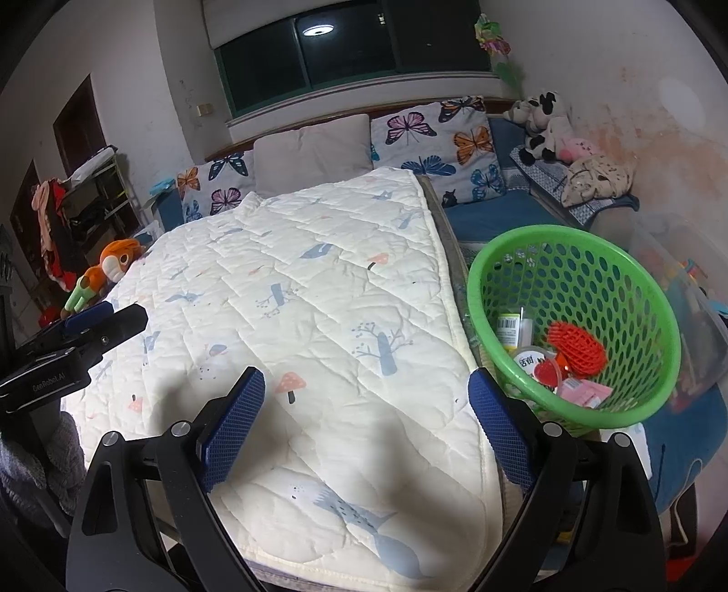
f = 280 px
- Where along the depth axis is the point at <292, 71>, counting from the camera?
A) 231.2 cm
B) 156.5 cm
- B
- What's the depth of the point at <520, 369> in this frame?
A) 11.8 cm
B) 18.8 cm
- B
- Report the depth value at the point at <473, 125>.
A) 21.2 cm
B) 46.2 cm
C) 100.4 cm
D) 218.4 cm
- C
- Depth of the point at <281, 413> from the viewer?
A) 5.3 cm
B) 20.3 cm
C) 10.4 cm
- B
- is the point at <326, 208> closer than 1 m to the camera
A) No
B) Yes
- B
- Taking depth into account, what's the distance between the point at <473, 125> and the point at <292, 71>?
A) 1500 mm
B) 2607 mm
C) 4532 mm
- A
